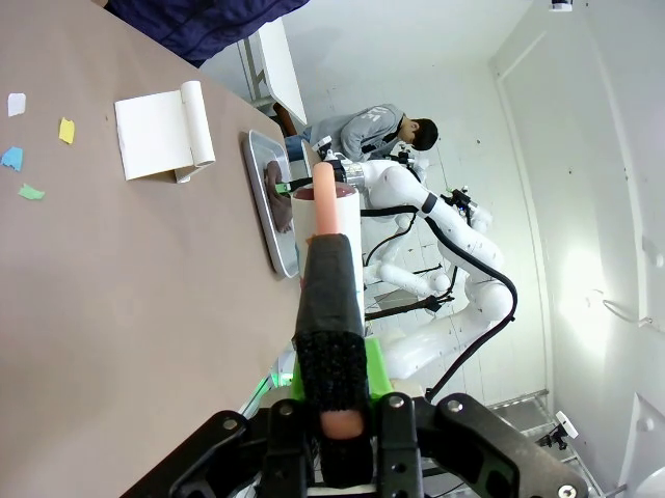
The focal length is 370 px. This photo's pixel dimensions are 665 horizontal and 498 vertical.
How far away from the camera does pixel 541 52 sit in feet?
7.850

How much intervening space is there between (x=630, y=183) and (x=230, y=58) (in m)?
2.728

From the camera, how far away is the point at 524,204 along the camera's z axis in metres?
3.650

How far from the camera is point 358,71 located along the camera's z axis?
11.646ft

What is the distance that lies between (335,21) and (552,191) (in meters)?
2.418

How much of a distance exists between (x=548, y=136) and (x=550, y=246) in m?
1.116

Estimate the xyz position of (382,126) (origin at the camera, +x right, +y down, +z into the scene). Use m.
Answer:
(0.284, -0.940, 2.341)

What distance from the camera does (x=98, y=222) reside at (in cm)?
32.7

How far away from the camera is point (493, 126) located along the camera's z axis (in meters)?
3.599

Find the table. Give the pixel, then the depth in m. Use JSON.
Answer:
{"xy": [104, 259], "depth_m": 0.329}

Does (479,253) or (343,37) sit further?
(343,37)

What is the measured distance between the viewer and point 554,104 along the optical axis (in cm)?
251.4

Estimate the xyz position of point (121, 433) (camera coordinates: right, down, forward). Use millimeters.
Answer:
(-209, 158, 293)

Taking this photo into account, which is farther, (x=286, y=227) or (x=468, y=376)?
(x=468, y=376)

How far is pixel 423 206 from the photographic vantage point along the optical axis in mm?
874

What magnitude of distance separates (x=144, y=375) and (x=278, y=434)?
332 mm

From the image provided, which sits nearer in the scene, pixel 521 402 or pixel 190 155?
pixel 190 155

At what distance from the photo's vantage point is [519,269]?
3767 mm
